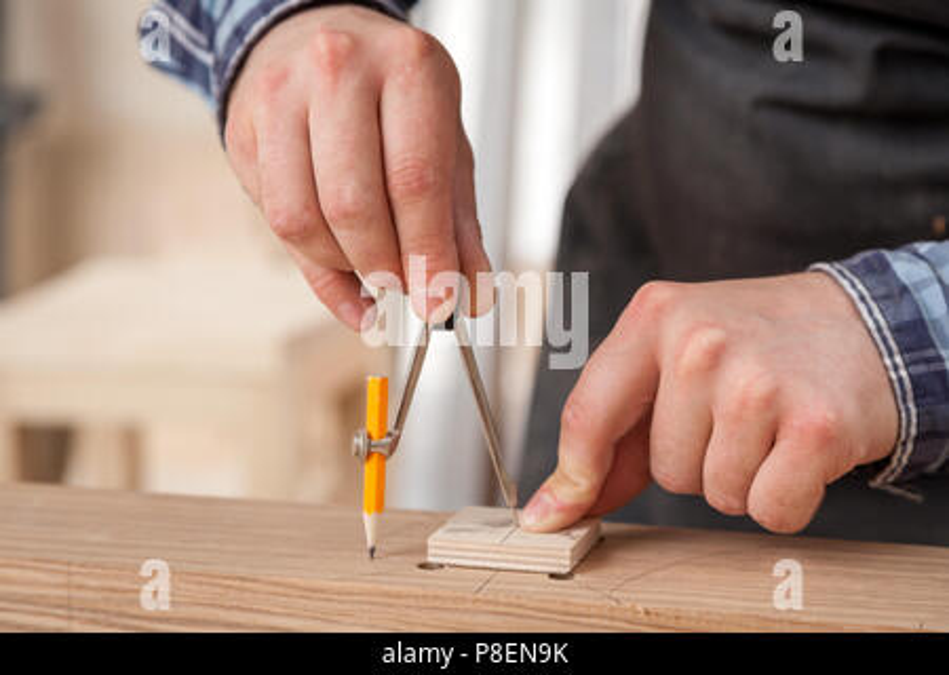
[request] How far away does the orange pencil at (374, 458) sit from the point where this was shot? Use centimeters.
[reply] The camera is 58.8 cm from the orange pencil at (374, 458).
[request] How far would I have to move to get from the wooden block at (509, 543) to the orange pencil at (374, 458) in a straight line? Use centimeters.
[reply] Around 5.0 cm.
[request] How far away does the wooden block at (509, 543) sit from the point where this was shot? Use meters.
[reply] I'd estimate 0.582 m.
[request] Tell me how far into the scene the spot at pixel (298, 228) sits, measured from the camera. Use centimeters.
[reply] The depth is 61.2 cm.
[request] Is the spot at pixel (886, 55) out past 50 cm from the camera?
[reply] Yes.
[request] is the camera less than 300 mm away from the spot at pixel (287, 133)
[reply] No.
